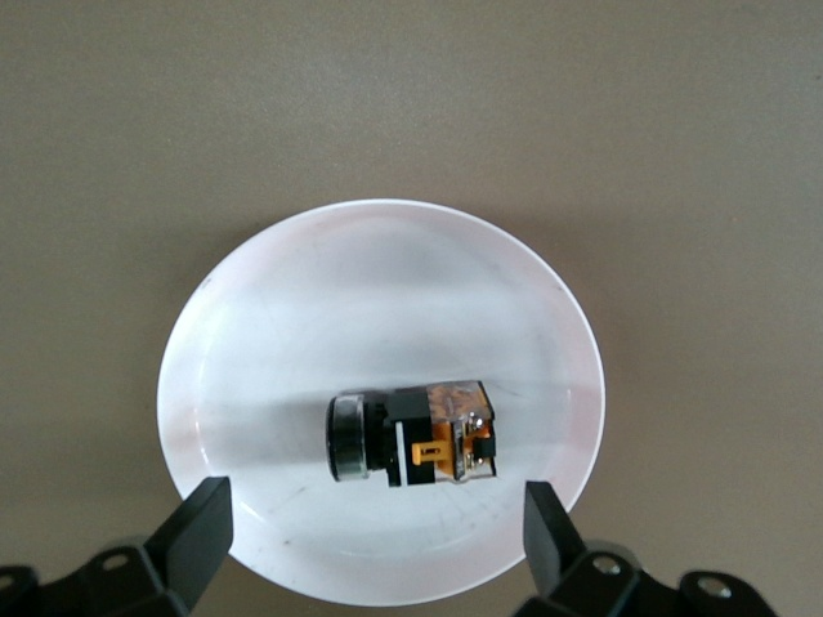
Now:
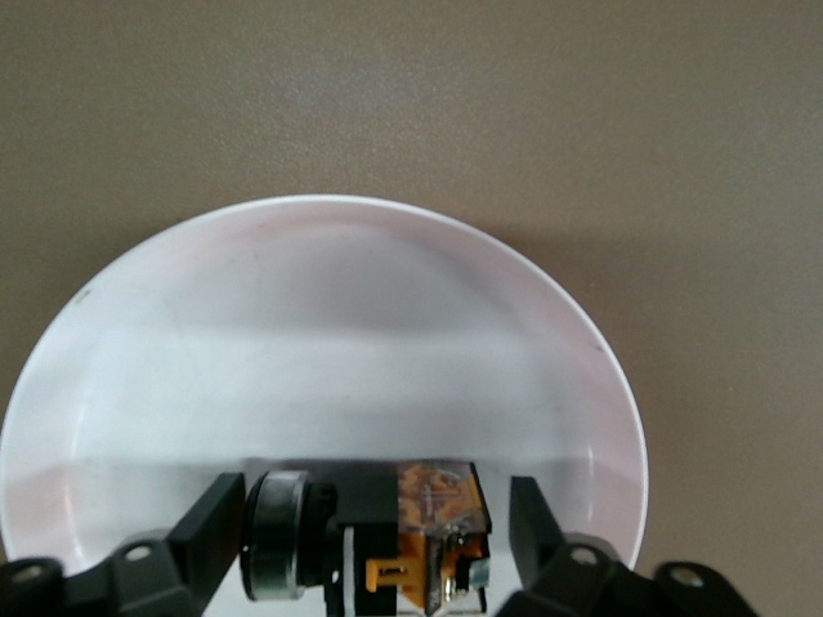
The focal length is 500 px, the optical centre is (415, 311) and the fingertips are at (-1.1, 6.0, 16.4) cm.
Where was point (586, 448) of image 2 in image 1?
[560, 365]
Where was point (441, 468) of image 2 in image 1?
[457, 386]
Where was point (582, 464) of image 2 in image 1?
[558, 376]
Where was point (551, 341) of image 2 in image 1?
[529, 288]
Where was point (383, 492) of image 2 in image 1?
[418, 402]
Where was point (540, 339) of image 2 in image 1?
[520, 287]
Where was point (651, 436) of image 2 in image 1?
[608, 352]
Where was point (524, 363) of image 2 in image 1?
[511, 306]
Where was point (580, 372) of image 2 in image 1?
[550, 309]
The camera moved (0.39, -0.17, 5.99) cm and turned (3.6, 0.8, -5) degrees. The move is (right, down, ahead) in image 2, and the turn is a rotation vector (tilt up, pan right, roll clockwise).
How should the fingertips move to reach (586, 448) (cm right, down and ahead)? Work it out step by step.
Same point in image 1: (560, 365)
Lens distortion: small
Corrected for the turn = (560, 365) rotated by (-3.6, -0.8, 5) degrees = (547, 409)
Parallax in x = 547 - 586 = -39 px
Pixels from centre = 547 - 415 = 132 px
Depth = (focal length * move right - pixels from centre * move ahead) / parallax = (500 * 0.39 - 132 * 5.99) / (-39) = (195 - 790.68) / (-39) = -595.68 / (-39) = 15.3 cm
Right of the camera = (x - centre x) * depth / focal length = (586 - 415) * 15.3 / 500 = 5.2 cm
Down from the camera = (y - centre y) * depth / focal length = (448 - 311) * 15.3 / 500 = 4.2 cm
From the fingertips = (right, down, depth) - fingertips = (5.2, 4.2, 15.3) - (-1.1, 6.0, 16.4) = (6.3, -1.8, -1.1) cm
Is that point where the fingertips would close? no
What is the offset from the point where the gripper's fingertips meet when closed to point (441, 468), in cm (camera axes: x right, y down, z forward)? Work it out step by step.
Same point in image 1: (457, 386)
Lens distortion: small
Corrected for the turn = (457, 386) rotated by (-3.6, -0.8, 5) degrees = (442, 421)
Parallax in y = 421 - 468 = -47 px
Pixels from centre = 421 - 311 = 110 px
Depth = (focal length * move down - pixels from centre * move ahead) / parallax = (500 * (-0.17) - 110 * 5.99) / (-47) = (-85 - 658.9) / (-47) = -743.9 / (-47) = 15.8 cm
Right of the camera = (x - centre x) * depth / focal length = (441 - 415) * 15.8 / 500 = 0.8 cm
Down from the camera = (y - centre y) * depth / focal length = (468 - 311) * 15.8 / 500 = 5.0 cm
From the fingertips = (right, down, depth) - fingertips = (0.8, 5.0, 15.8) - (-1.1, 6.0, 16.4) = (1.9, -1.0, -0.6) cm
Is that point where the fingertips would close? maybe
